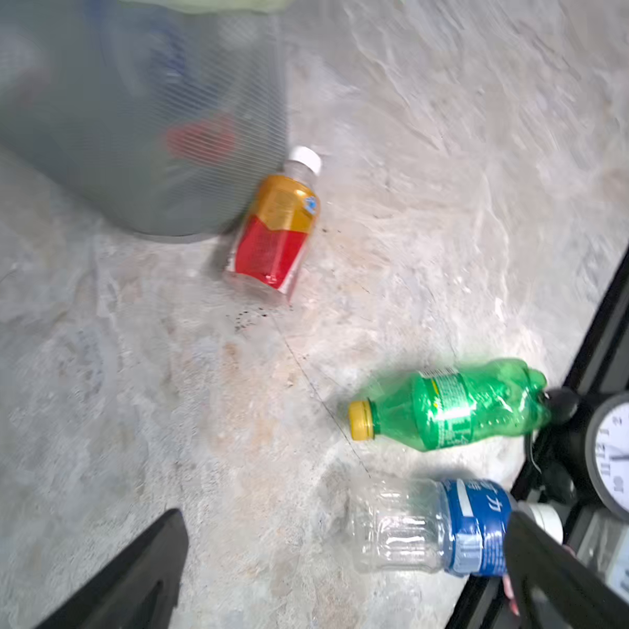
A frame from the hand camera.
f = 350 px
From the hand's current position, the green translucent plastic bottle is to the right.
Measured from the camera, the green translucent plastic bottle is 27.1 cm away.
